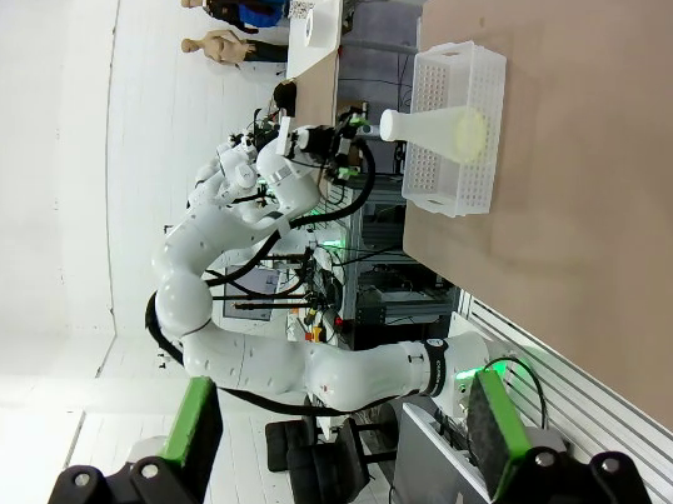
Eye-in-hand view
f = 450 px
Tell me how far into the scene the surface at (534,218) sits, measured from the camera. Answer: ~2.0 feet
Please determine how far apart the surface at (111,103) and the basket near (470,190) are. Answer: ~15.0 feet
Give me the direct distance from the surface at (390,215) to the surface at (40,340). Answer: ~13.3 feet
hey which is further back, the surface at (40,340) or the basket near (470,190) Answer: the surface at (40,340)
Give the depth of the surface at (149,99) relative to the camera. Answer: ~14.2 feet
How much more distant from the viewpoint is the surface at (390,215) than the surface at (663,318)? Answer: ~7.1 feet
